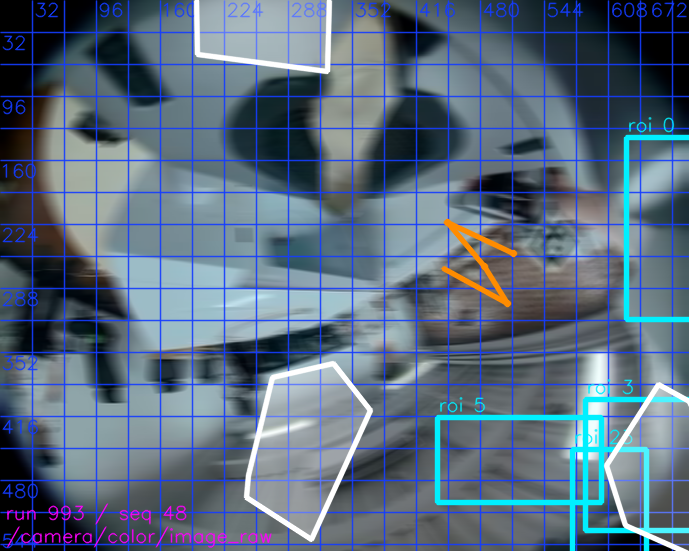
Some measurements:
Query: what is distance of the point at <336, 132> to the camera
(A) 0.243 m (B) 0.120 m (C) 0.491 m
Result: A
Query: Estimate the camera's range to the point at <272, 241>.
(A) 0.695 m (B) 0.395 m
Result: B
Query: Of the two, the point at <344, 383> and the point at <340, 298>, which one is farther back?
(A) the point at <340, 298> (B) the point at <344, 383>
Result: B
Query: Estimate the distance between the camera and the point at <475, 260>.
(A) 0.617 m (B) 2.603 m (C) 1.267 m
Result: B
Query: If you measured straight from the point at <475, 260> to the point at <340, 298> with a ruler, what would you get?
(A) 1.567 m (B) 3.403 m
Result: B
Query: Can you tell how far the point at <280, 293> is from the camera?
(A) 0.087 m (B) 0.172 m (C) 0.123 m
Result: B
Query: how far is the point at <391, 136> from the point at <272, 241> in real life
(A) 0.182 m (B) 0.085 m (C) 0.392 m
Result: C
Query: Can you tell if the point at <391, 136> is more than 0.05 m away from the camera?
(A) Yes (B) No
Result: A
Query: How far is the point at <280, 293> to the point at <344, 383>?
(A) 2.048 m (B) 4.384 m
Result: B
